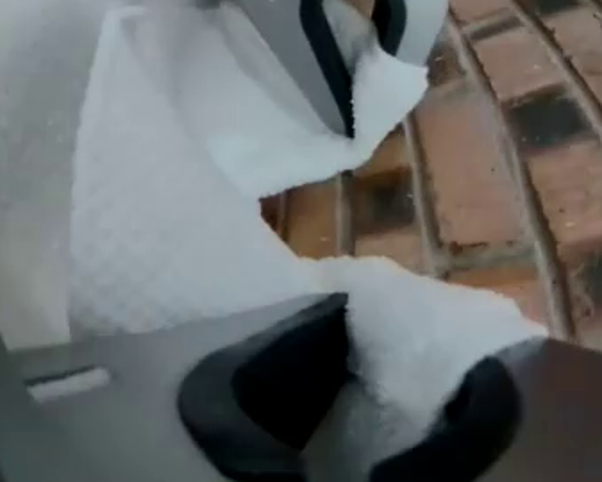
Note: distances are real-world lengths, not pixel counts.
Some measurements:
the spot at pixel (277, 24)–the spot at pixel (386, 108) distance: 7 centimeters.
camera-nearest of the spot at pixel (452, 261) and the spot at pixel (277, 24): The spot at pixel (277, 24).
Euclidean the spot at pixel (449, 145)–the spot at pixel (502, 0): 16 centimeters.
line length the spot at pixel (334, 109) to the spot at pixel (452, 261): 11 centimeters.
